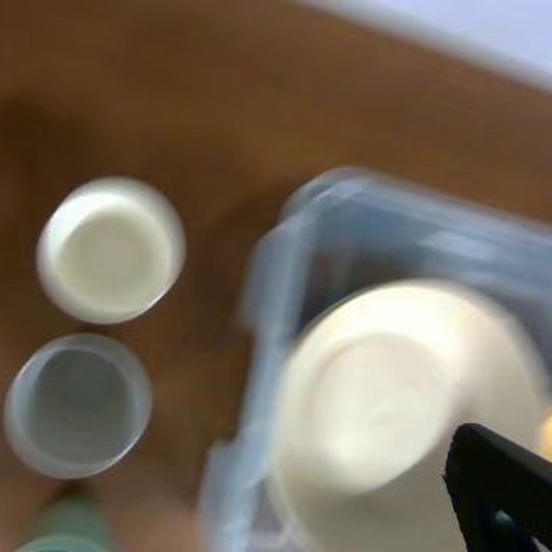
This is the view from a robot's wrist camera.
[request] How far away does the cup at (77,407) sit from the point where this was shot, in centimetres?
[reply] 36.4 cm.
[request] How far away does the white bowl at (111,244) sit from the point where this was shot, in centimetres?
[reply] 36.4 cm.
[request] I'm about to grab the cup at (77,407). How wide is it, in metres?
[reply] 0.108 m.
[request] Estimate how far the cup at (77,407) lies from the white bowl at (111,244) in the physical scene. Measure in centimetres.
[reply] 12.2 cm.
